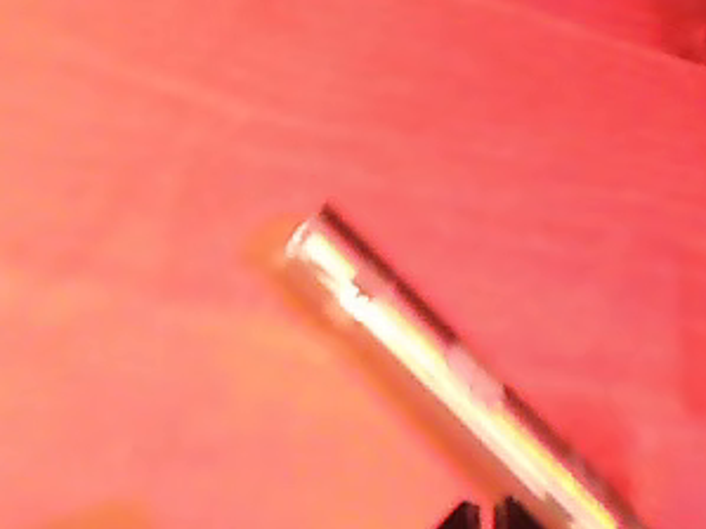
> Which sits closer to the camera, the surface at (223,201) or the surface at (22,497), in this frame? Answer in a sentence.
Between the surface at (223,201) and the surface at (22,497), the one that comes first in depth is the surface at (22,497).
> In this photo, does the laser pointer at (482,419) lie less than 30 centimeters from the point the shot was taken from?
yes
> I need the actual distance from the surface at (22,497) to the laser pointer at (482,419), not the on-screen one. Report lengths in centimetres. Answer in a sentence.
The straight-line distance between the surface at (22,497) and the laser pointer at (482,419) is 8.6 centimeters.
> What depth does the camera see the surface at (353,520) at? Report lengths in centimetres. Tell me briefly.
The surface at (353,520) is at a depth of 21.2 centimeters.
> What's the depth to the surface at (53,149)? Report lengths in centimetres. Answer in a sentence.
Measured from the camera, the surface at (53,149) is 21.7 centimeters away.
> How far would I have to move to get from the surface at (272,523) to the surface at (353,520) in a straight line? Report lengths in centimetres. Answer in a sentence.
The distance of the surface at (272,523) from the surface at (353,520) is about 1.6 centimeters.
> Estimate how far the surface at (223,201) lies from the surface at (53,149) in the physical scene. Report lengths in centimetres. Answer in a sentence.
distance from the surface at (53,149) to the surface at (223,201) is roughly 3.4 centimeters
